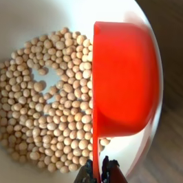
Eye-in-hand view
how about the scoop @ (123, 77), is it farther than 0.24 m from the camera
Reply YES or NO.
NO.

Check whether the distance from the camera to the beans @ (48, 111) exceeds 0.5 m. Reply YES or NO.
NO.

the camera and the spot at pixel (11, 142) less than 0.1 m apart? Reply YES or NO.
NO.

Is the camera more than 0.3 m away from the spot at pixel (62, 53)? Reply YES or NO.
NO.

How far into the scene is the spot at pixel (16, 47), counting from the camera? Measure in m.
0.210 m.

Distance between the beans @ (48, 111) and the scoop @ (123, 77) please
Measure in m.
0.111 m.

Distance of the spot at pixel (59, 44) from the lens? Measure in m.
0.205 m.

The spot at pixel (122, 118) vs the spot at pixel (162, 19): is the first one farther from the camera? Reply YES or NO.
NO.

